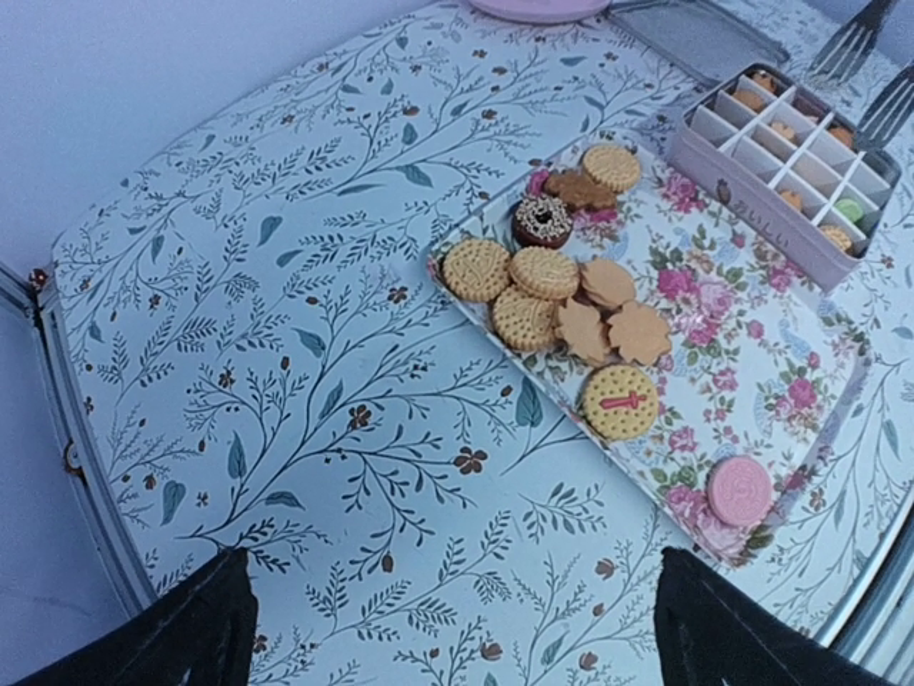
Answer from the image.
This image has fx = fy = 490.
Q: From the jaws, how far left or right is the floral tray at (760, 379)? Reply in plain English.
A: I'd say 20.9 cm to the right.
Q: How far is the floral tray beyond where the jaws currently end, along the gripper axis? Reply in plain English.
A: The floral tray: 18.4 cm.
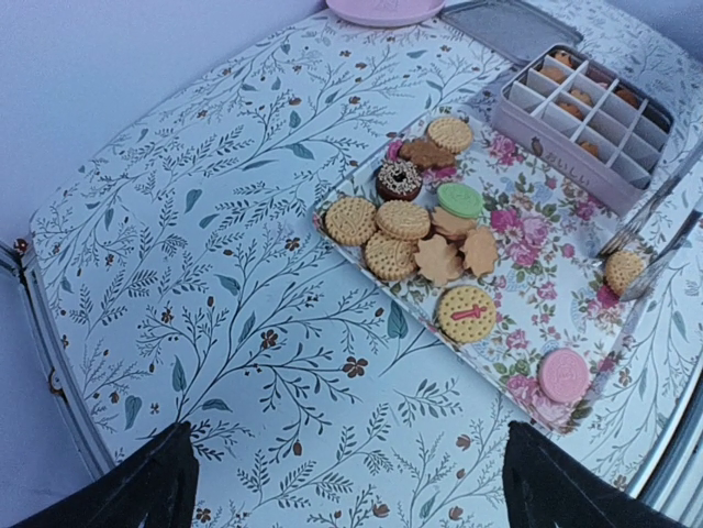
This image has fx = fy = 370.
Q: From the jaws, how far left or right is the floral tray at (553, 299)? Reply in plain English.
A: I'd say 17.6 cm to the right.
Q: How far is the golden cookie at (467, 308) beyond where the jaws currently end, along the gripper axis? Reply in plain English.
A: The golden cookie at (467, 308): 18.2 cm.
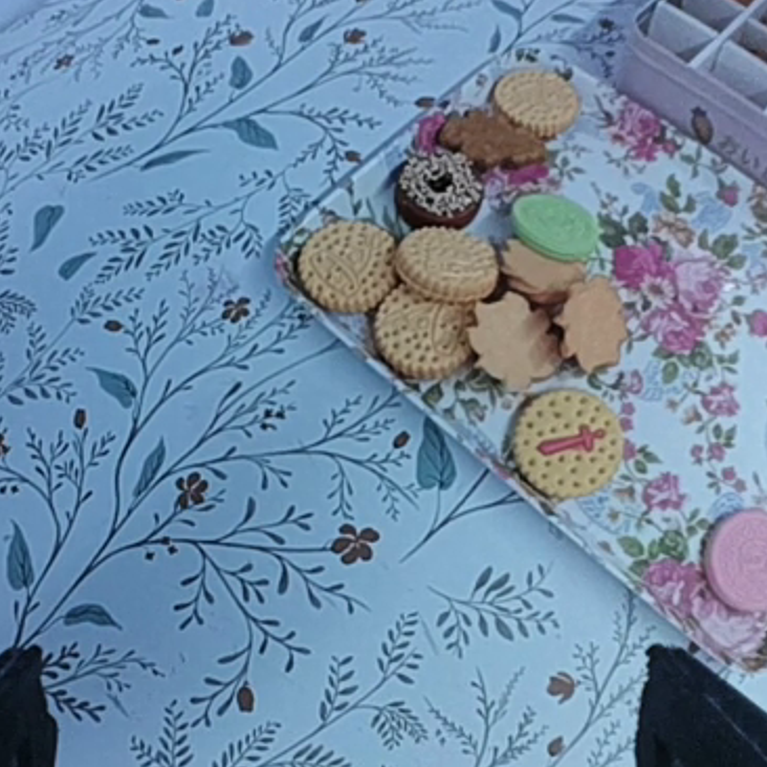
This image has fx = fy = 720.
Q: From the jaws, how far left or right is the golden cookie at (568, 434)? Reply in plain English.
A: I'd say 9.5 cm to the right.
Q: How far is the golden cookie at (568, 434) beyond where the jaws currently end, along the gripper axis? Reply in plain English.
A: The golden cookie at (568, 434): 18.2 cm.
